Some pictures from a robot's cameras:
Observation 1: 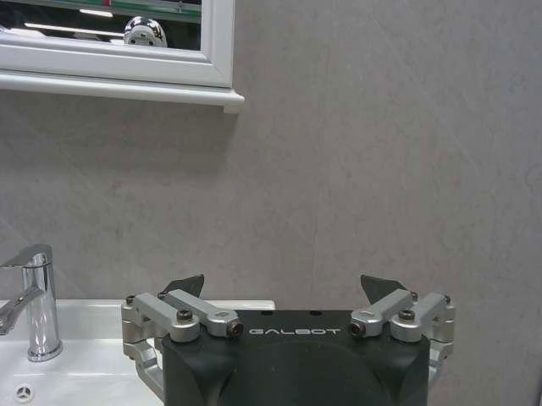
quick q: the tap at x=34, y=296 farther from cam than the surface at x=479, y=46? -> no
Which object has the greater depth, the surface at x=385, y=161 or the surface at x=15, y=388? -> surface at x=385, y=161
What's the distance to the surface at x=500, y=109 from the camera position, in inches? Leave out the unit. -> 27.1
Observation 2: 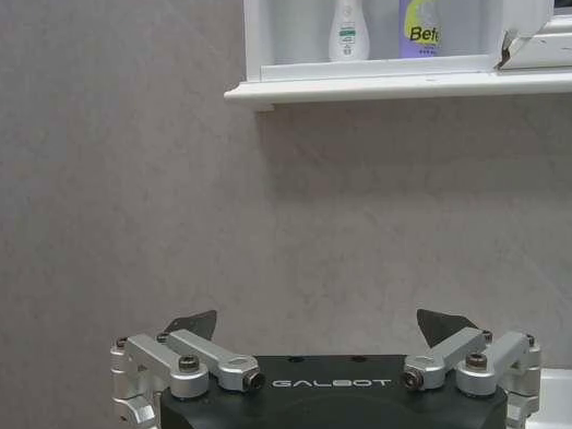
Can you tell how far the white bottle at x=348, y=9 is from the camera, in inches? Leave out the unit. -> 19.9
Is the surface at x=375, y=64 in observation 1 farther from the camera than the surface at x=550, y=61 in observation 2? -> yes
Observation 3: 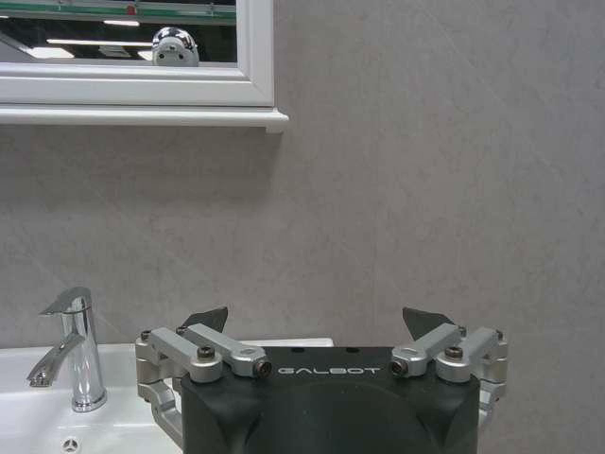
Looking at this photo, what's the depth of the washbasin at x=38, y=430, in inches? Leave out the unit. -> 21.4
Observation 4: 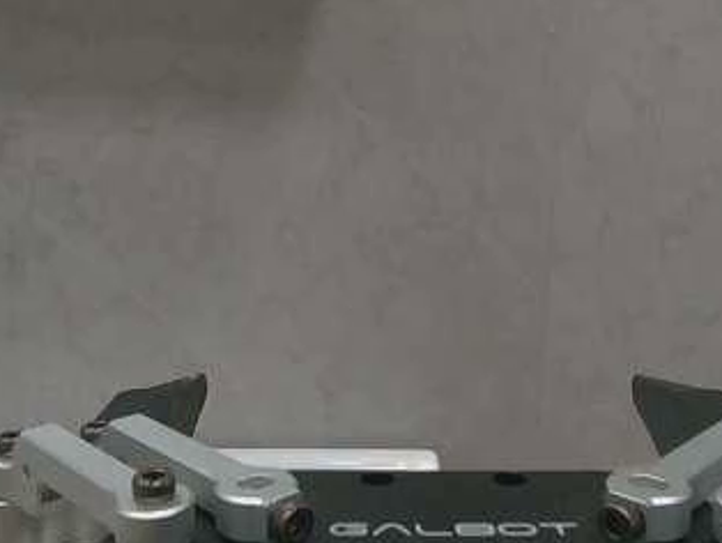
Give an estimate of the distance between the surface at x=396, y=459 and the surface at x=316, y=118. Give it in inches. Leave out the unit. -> 10.3
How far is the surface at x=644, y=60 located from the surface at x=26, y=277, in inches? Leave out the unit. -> 18.2
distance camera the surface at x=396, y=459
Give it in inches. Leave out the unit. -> 27.0
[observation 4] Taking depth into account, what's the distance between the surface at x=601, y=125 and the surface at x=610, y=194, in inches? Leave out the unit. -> 2.0
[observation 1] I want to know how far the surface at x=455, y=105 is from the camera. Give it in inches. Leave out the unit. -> 26.4
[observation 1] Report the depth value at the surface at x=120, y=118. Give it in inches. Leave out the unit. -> 23.1
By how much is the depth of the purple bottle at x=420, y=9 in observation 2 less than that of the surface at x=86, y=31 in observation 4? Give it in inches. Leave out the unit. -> 4.3
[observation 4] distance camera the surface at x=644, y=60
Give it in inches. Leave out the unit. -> 24.8
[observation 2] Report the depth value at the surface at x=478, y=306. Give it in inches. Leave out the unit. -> 23.3
